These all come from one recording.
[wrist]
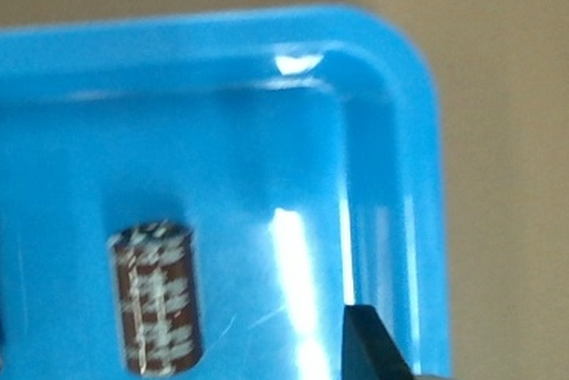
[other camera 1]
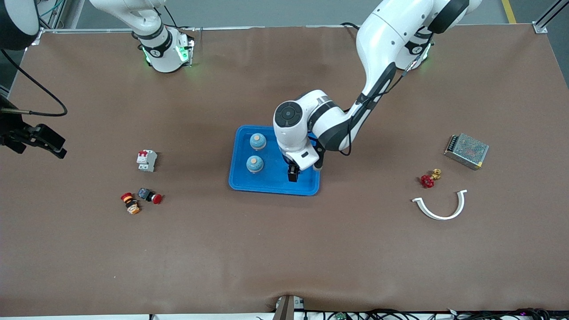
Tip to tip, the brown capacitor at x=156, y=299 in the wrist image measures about 5.3 cm.
